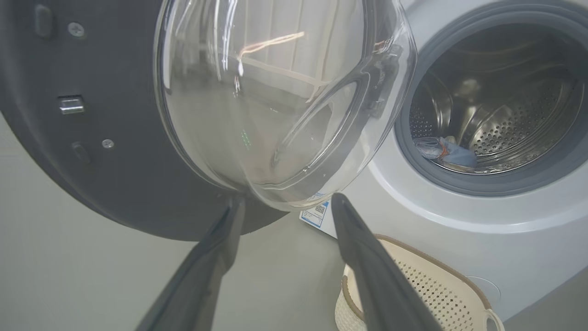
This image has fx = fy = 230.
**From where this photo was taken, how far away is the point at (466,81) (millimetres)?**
I'd estimate 617 mm.

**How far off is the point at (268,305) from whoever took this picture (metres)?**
0.487 m.

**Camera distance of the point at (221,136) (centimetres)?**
Its depth is about 18.4 cm.

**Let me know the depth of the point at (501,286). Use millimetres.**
Looks like 466 mm.

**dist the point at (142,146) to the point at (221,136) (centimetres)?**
Just about 5.9 cm.

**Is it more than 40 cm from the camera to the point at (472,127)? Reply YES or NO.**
YES

